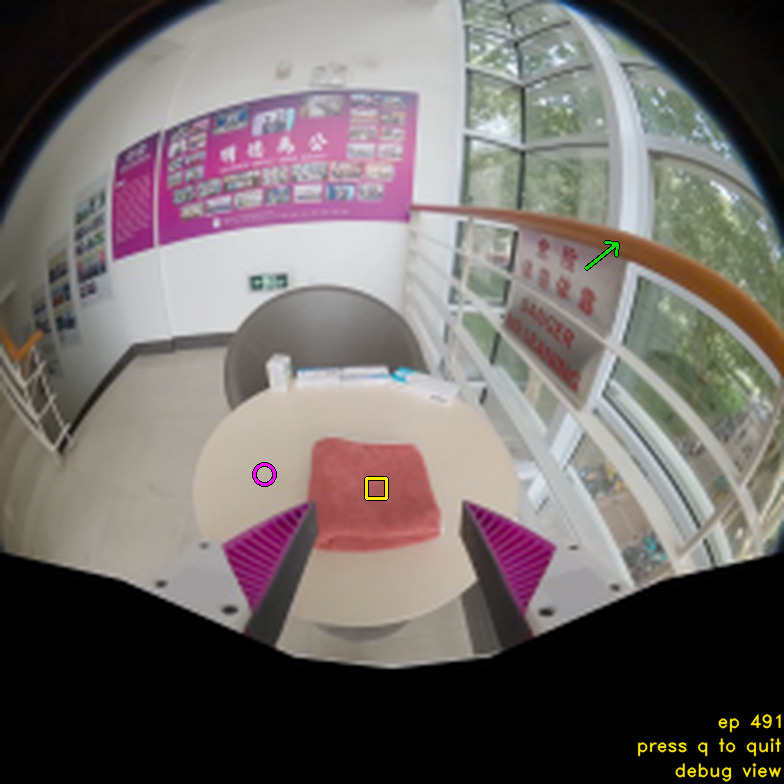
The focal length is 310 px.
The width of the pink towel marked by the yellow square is 18.0 cm.
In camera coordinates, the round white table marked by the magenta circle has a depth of 48.5 cm.
